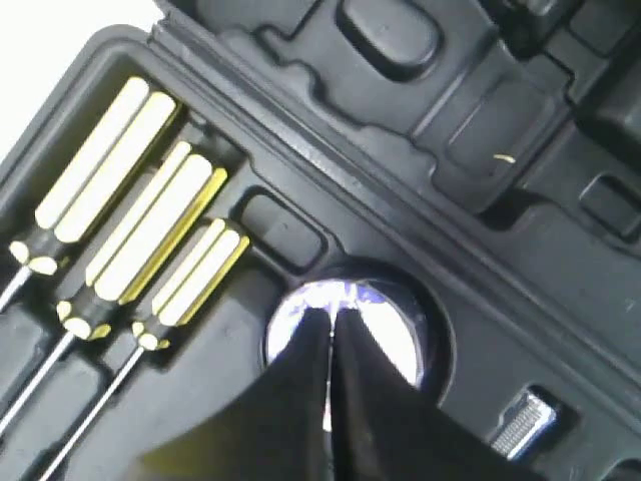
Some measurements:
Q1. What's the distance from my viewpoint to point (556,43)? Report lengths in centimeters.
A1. approximately 17.2 centimeters

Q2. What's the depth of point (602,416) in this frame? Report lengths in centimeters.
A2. approximately 15.7 centimeters

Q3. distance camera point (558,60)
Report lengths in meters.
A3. approximately 0.174 meters

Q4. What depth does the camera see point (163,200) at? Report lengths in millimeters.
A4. approximately 172 millimeters

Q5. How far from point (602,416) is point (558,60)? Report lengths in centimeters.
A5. approximately 11.9 centimeters

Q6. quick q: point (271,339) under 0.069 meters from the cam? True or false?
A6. false

